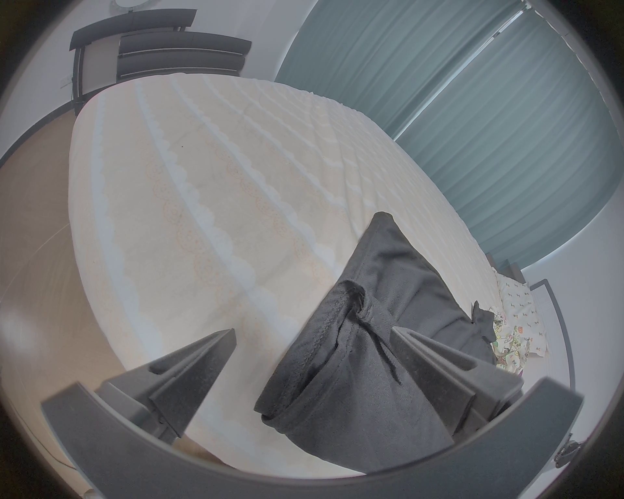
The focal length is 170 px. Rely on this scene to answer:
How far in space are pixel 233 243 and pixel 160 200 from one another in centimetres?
7.6

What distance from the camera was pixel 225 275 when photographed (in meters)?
0.113

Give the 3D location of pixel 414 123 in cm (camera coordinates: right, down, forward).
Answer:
(84.7, -103.6, 105.1)

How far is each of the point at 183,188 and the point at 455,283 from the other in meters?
0.529

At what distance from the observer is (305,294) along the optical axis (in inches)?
5.42

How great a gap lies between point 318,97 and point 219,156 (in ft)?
2.297

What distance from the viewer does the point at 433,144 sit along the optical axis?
3.465 feet

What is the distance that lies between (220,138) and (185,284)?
0.622 ft

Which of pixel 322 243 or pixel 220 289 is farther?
pixel 322 243

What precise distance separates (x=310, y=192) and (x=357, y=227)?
0.075 meters

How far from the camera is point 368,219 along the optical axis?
0.242m

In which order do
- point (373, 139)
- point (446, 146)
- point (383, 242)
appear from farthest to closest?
point (446, 146), point (373, 139), point (383, 242)

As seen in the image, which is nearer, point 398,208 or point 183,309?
point 183,309

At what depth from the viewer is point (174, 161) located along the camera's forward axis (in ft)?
0.426

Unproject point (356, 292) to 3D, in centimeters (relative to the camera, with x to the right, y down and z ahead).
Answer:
(3.9, 3.7, 14.1)

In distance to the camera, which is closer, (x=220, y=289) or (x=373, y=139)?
(x=220, y=289)

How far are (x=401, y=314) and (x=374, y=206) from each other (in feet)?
0.585

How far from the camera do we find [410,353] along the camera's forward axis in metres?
0.069

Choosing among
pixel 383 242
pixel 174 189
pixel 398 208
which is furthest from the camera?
pixel 398 208

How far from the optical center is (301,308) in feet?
0.426

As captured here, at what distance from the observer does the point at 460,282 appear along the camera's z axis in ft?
1.162

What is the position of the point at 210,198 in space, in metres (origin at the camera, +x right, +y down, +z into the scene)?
(-0.091, -0.046, 0.135)

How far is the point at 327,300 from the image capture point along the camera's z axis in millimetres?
137
